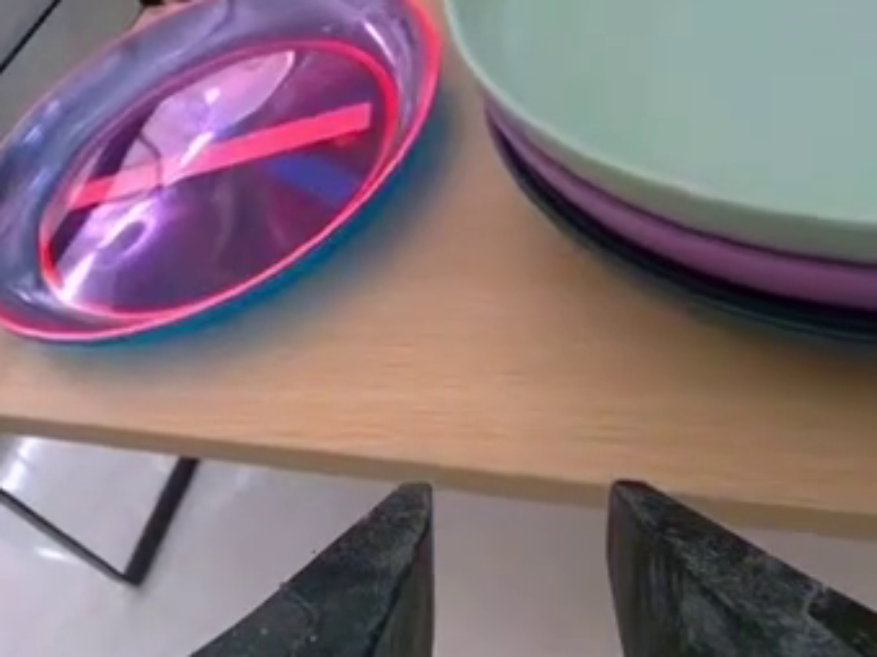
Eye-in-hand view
* **the purple plate at pixel <860, 288> distance from fingertips:** 3 inches
